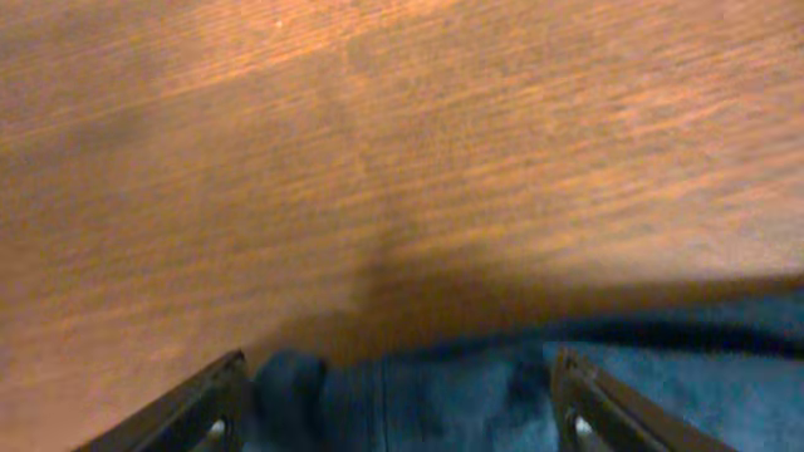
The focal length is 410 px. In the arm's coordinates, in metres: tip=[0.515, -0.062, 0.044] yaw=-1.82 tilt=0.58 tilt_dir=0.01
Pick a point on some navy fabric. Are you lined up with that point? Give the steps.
Navy fabric: pixel (685, 352)
Going straight down, the gripper lands at: (424, 336)
Gap right in the image ≈ 0.083 m
Gap up in the image ≈ -0.001 m
Image right, in the arm's axes = (cos(yaw), sin(yaw)) = (cos(-1.82), sin(-1.82)) = (-0.247, -0.969)
Image up, in the arm's axes = (-sin(yaw), cos(yaw)) = (0.969, -0.247)
Move = gap right × image right + gap up × image up = 0.083 × (-0.247, -0.969) + (-0.001) × (0.969, -0.247) = (-0.021, -0.080) m
Goal = tip + move = (0.515, -0.062) + (-0.021, -0.080) = (0.494, -0.142) m
Distance to move = √((-0.021)² + (-0.080)²) = 0.083 m
Lined up (within 0.02 m)? 0.083 ≥ 0.02, so no
